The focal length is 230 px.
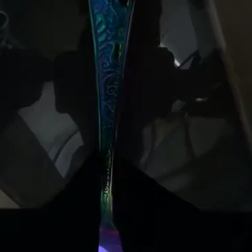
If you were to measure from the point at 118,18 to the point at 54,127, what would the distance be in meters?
0.049

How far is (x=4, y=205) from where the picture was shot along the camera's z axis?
0.378ft

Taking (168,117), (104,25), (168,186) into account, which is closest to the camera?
(104,25)

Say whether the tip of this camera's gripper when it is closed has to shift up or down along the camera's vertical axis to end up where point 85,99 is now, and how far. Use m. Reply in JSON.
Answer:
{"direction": "up", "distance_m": 0.031}

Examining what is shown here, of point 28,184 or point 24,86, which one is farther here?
point 28,184

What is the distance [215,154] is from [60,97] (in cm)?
7.4

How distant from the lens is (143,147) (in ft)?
0.342

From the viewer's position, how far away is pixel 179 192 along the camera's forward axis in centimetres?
12.0

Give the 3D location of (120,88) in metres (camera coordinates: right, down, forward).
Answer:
(-0.002, -0.014, 0.088)

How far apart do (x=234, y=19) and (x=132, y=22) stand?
33 millimetres

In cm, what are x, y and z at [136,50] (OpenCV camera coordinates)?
(0.3, -2.7, 8.3)

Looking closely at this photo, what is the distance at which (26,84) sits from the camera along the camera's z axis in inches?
3.23

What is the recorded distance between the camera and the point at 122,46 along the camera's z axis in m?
0.080

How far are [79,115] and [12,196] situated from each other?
6.2 cm

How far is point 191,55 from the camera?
8.5 cm

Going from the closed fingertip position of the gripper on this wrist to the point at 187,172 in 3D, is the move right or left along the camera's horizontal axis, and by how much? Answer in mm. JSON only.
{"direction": "right", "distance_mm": 37}

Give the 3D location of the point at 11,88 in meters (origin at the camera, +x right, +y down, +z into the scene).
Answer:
(-0.044, -0.015, 0.082)

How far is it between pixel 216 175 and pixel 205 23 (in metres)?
0.070

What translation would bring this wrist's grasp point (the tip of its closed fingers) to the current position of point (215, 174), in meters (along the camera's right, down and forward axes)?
(0.050, 0.003, 0.006)

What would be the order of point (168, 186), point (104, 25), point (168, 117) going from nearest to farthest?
point (104, 25), point (168, 117), point (168, 186)

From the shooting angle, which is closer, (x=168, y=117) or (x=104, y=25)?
(x=104, y=25)

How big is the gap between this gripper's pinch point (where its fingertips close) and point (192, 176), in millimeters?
40

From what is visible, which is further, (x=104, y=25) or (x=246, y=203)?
(x=246, y=203)

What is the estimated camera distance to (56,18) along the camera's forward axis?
7.3 cm

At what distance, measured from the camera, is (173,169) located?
0.112 metres

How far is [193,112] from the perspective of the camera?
0.318 ft

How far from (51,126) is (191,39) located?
0.204 feet
